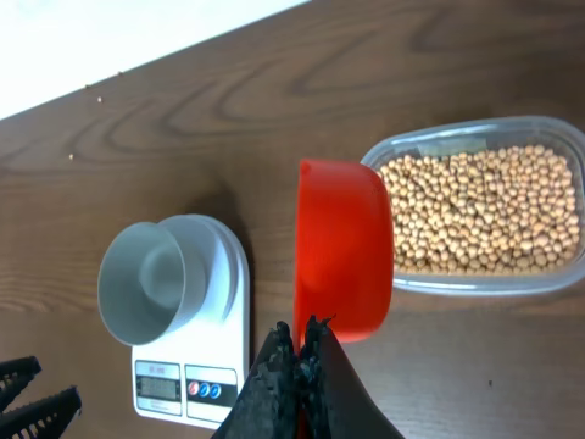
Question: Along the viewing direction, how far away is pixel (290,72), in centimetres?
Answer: 44.9

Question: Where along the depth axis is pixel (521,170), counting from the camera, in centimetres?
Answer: 28.5

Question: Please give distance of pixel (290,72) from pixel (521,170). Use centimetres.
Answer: 26.9

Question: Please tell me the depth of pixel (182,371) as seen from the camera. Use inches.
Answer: 16.5

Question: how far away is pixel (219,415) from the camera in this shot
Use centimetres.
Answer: 39.6

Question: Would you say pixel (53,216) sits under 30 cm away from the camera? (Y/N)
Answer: N

